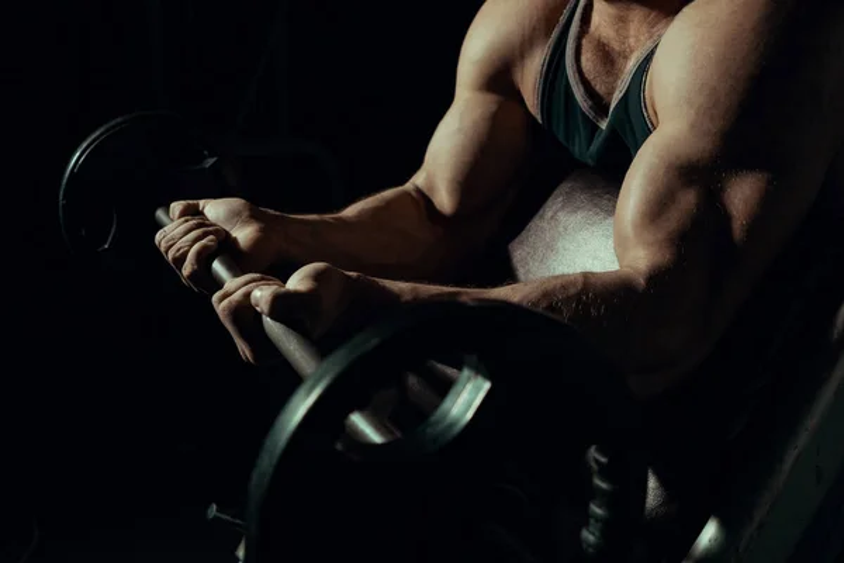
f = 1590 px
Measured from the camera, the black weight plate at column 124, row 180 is 76.7 in away.
